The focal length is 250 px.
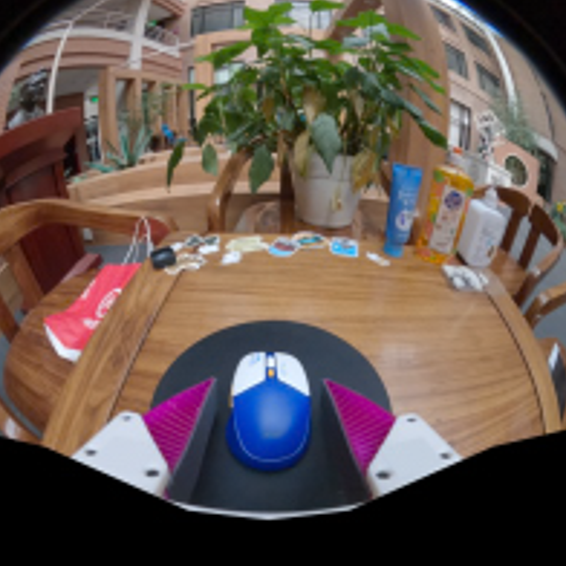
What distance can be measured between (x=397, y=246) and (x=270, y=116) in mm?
575

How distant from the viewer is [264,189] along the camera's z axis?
1341 mm

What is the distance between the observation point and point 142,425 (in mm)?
82

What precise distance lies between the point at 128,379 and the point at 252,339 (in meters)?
0.138

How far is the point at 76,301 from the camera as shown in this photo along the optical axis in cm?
48.1

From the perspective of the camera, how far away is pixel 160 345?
0.244 meters

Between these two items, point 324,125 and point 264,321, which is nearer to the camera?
point 264,321

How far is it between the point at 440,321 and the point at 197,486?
0.327 metres

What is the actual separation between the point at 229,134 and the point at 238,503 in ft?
3.337

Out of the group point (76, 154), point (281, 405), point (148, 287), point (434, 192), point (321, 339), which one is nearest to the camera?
point (281, 405)

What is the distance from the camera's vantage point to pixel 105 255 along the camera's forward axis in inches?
57.51

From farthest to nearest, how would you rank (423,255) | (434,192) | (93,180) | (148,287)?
(93,180), (423,255), (434,192), (148,287)

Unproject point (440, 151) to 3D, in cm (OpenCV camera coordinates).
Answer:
(96.2, -79.7, 113.7)

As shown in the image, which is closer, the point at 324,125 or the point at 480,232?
the point at 480,232

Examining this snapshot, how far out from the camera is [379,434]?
89mm

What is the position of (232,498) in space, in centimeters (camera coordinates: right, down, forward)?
(-3.4, 15.7, 13.0)

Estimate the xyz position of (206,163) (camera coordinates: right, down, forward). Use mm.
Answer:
(-277, -448, 833)

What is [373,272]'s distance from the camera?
36.9 centimetres

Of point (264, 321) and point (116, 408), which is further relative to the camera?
point (264, 321)

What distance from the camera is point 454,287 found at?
0.344 m

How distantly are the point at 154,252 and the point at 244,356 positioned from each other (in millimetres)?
237

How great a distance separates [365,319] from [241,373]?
6.51 inches

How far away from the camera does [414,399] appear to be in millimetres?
200
